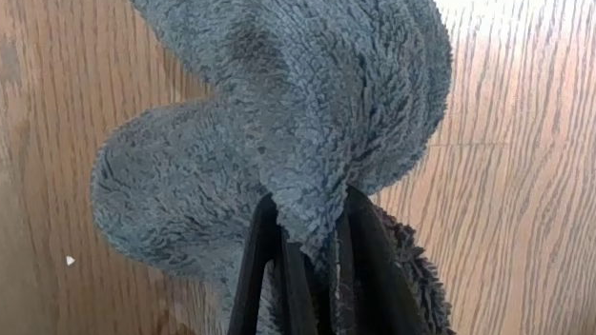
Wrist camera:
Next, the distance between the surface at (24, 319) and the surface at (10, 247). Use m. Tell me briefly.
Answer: Close to 0.070 meters.
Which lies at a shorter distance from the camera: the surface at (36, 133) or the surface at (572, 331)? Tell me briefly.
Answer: Should be the surface at (36, 133).
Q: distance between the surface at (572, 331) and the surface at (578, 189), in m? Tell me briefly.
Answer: Roughly 0.136 meters in a straight line.
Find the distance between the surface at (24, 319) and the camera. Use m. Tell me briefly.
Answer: Its depth is about 0.512 meters.
